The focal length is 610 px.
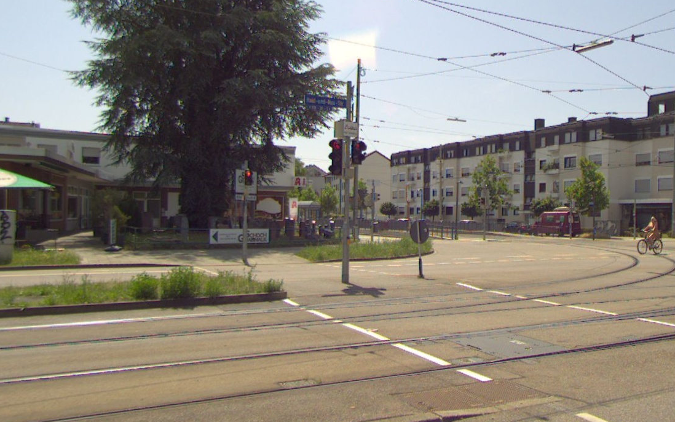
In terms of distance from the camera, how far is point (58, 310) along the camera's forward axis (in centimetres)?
969

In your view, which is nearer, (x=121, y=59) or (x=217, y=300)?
(x=217, y=300)

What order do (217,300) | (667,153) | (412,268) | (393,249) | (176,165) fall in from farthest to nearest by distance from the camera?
1. (667,153)
2. (176,165)
3. (393,249)
4. (412,268)
5. (217,300)

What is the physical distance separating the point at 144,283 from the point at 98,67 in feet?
76.4

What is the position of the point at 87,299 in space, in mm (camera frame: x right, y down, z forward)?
(-3873, 1325, 10007)

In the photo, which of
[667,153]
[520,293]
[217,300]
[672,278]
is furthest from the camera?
[667,153]

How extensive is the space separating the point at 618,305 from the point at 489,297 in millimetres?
2322

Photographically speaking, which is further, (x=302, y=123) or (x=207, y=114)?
(x=302, y=123)

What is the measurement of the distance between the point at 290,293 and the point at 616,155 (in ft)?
204

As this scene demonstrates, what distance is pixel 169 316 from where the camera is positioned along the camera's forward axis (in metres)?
9.43

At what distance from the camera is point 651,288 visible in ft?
41.8

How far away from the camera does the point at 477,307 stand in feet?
33.6

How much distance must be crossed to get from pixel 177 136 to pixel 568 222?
39.9 m

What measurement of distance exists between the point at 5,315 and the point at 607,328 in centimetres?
861

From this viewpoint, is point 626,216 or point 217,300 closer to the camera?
point 217,300

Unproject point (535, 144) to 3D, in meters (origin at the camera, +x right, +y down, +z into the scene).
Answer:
(25.00, -7.98, 73.87)

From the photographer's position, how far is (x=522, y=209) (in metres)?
76.2

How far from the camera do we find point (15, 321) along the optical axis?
29.6 ft

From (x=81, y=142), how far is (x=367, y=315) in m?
41.6

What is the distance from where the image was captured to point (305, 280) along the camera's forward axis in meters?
13.5

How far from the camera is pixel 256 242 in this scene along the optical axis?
88.2 ft

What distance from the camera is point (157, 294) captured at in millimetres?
10559

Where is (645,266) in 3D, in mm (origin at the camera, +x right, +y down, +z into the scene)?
(9849, 1700, 18378)
